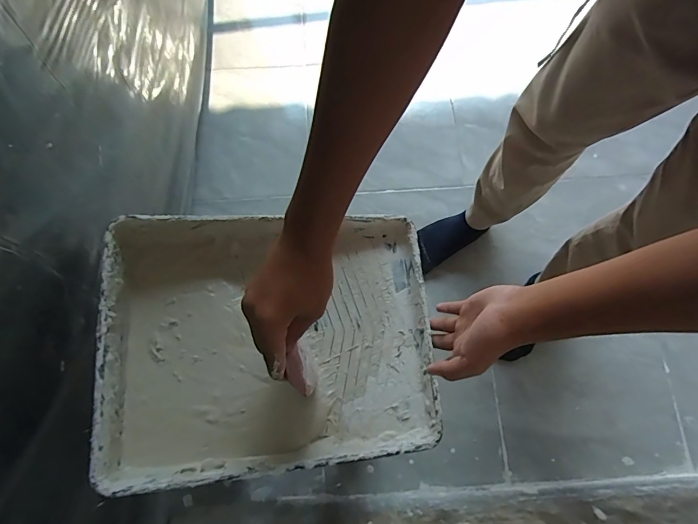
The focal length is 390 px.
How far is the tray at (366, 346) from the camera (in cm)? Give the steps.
Endpoints: (96, 354), (431, 354)
True size ≈ 37.8 cm
Size in pixels = 431 − 96 = 335 px
Distance = focal length × true size / size in pixels = 390 × 37.8 / 335 = 44.0 cm
